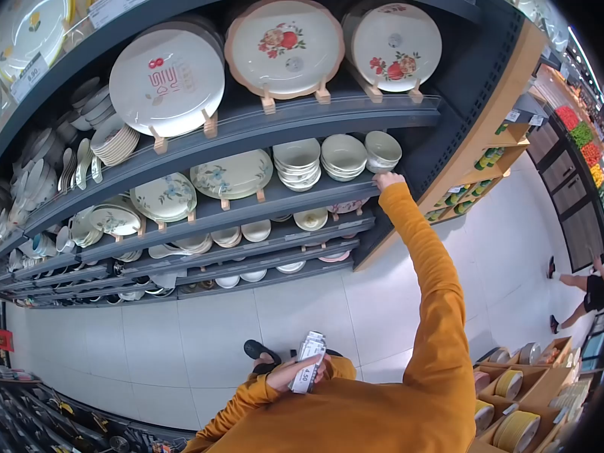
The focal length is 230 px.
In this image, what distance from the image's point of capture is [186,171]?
51.3 cm

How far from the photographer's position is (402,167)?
25.96 inches

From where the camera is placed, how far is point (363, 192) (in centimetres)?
73.2

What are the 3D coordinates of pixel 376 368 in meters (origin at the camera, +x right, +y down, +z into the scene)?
(0.533, 0.956, 1.308)

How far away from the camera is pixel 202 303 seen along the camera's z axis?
141.2 centimetres

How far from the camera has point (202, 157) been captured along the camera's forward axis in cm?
38.9

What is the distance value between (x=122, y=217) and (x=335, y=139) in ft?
2.316

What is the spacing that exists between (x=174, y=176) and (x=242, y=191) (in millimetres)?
198

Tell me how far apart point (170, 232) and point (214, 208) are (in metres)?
0.168

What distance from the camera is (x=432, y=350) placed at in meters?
0.250

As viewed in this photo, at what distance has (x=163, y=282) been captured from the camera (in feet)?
3.555

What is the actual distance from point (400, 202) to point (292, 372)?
449mm

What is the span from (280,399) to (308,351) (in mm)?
118

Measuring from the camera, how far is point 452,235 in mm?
1715

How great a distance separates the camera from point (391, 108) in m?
0.395

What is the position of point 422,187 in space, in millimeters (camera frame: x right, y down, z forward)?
(344, -111, 588)

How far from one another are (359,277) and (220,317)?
3.246ft

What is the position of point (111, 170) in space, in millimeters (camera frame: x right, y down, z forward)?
(-368, -114, 328)
